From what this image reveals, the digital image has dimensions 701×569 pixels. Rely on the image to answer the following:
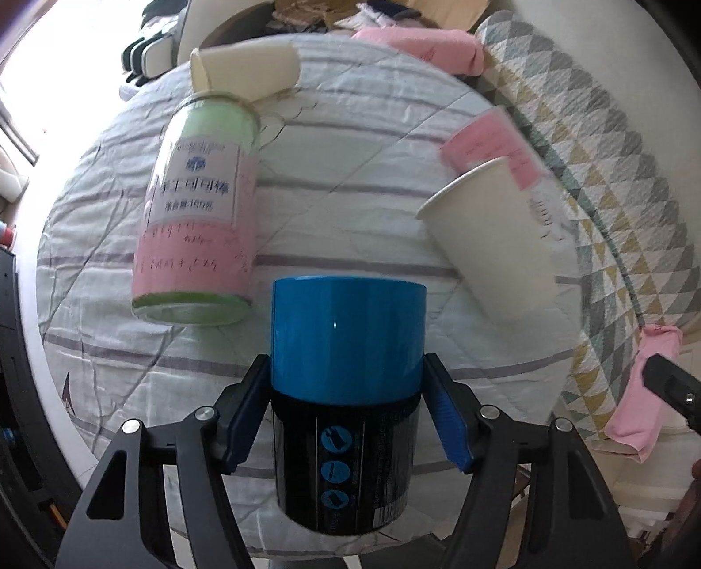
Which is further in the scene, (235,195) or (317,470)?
(235,195)

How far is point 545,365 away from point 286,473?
0.20m

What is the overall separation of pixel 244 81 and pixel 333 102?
86 mm

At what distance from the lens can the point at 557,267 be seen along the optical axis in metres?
0.20

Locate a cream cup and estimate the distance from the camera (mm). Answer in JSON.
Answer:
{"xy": [249, 64], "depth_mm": 156}

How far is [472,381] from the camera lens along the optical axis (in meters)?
0.16

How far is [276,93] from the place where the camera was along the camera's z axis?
0.682 feet

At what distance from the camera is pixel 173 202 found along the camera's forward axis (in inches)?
3.86

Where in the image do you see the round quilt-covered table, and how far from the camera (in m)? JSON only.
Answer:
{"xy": [351, 143], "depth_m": 0.200}

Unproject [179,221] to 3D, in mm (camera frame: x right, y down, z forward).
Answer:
(-72, -27, 97)

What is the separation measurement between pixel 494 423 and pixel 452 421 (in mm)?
14

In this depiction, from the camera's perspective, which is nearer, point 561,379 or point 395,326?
point 395,326

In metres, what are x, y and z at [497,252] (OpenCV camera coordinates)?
(0.083, -0.018, 0.137)

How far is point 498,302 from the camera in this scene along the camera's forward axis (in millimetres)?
147

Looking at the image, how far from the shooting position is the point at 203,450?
0.06 m

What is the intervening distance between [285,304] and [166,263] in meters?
0.05

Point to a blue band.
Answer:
[347, 395]

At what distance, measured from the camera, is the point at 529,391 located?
162 millimetres

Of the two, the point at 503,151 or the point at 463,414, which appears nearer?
the point at 463,414

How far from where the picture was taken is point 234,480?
0.390 ft

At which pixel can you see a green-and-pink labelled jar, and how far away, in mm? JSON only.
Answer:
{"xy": [196, 210], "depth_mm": 101}
